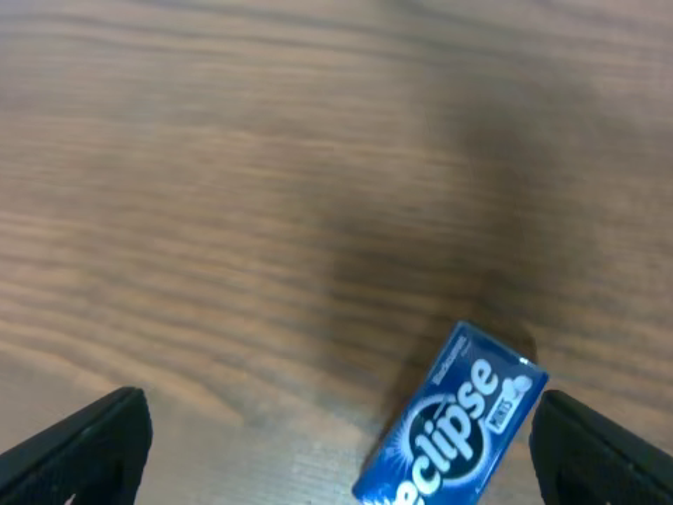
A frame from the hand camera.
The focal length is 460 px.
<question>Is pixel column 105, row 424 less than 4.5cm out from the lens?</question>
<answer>No.</answer>
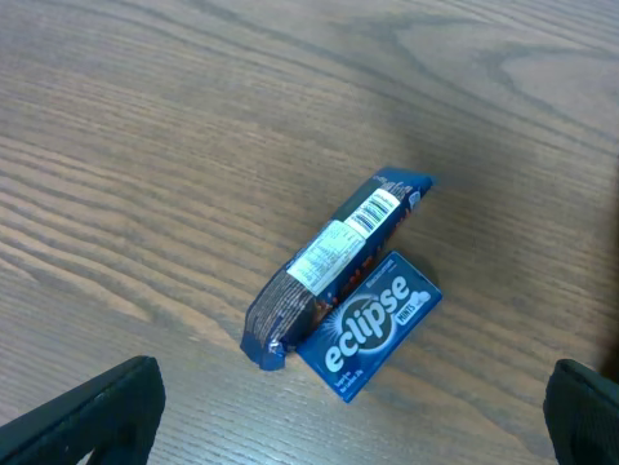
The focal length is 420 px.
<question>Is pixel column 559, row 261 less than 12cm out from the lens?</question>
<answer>No.</answer>
